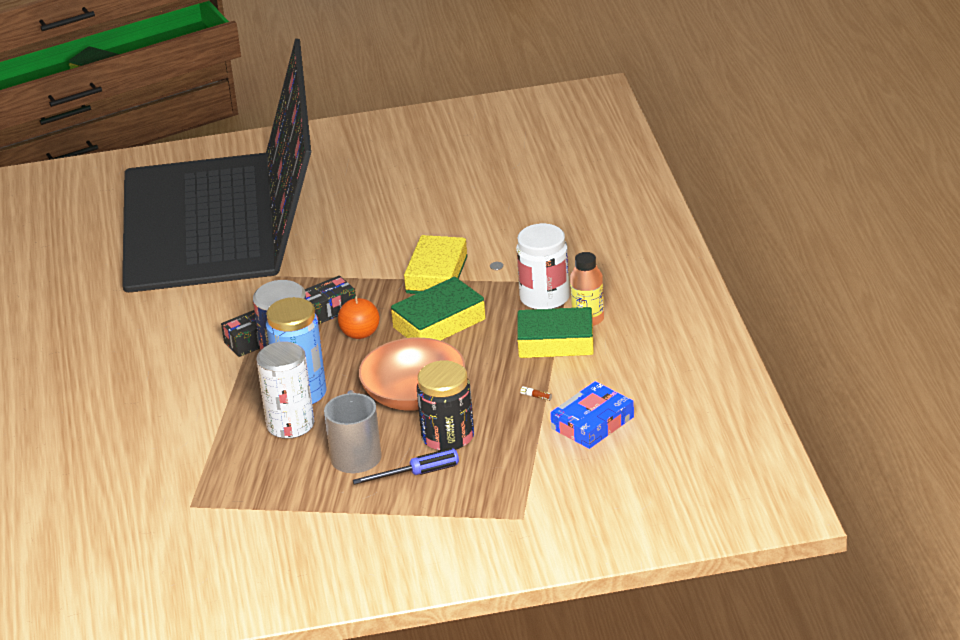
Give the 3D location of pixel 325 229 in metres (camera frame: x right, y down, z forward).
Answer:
(-0.237, -0.139, 3.812)

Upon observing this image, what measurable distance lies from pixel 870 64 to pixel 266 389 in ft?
7.714

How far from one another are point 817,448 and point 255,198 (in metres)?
1.083

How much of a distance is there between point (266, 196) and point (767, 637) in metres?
1.042

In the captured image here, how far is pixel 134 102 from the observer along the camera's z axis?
16.948 ft

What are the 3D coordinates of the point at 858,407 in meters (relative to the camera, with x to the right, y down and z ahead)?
(0.661, 0.153, 4.337)

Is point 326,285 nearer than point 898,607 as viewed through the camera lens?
Yes

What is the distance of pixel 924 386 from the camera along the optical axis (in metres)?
4.374

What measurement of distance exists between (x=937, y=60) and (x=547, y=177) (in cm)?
169.2

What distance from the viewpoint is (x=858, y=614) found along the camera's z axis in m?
3.905

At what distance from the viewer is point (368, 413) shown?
131.13 inches

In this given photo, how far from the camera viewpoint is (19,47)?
4.977 m

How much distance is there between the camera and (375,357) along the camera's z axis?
11.387ft

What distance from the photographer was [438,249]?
12.082 ft

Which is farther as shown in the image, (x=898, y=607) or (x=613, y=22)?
(x=613, y=22)

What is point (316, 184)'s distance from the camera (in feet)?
12.864

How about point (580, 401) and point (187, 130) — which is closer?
point (580, 401)
